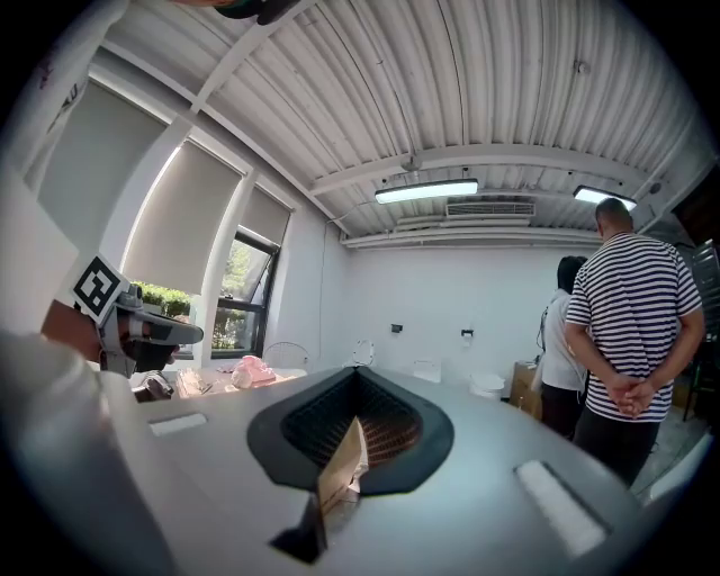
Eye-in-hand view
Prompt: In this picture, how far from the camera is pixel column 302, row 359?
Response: 2.28 m

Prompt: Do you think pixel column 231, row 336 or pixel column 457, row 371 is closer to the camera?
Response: Pixel column 231, row 336

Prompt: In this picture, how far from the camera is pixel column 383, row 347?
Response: 2.80 m

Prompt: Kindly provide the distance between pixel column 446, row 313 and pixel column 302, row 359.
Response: 2.33 m

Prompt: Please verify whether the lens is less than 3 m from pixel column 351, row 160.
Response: Yep

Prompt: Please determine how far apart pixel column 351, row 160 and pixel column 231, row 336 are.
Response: 2.63 m

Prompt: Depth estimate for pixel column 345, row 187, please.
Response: 2.24 m

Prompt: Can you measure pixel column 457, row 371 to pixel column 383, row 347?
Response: 1.27 m

